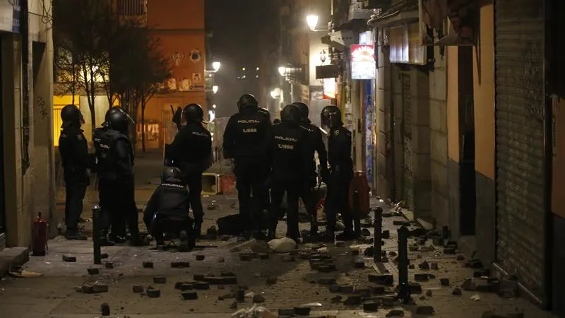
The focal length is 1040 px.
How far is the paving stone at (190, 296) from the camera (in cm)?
1076.6
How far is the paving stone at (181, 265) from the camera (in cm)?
1289.8
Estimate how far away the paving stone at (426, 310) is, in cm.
978.9
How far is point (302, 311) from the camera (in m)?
9.766
